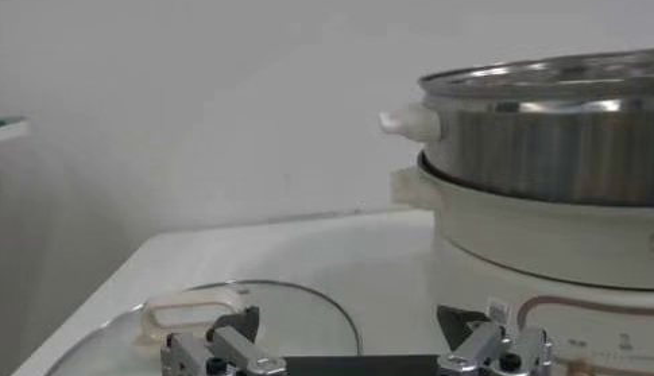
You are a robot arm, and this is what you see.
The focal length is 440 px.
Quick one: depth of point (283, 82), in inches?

about 26.3 in

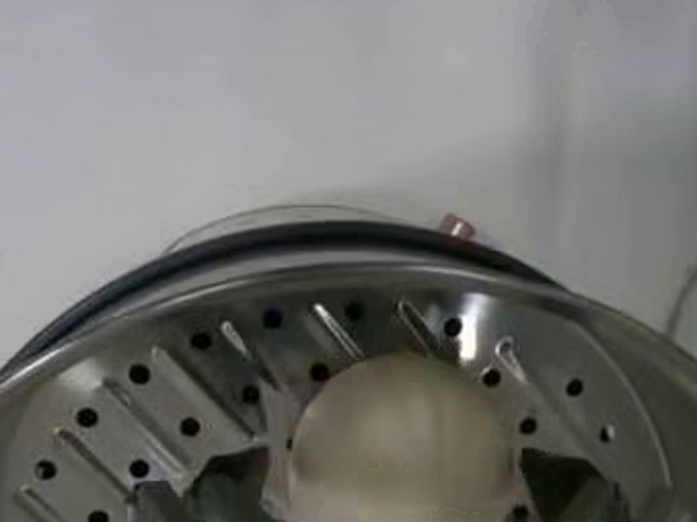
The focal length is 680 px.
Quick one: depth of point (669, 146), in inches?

about 15.4 in

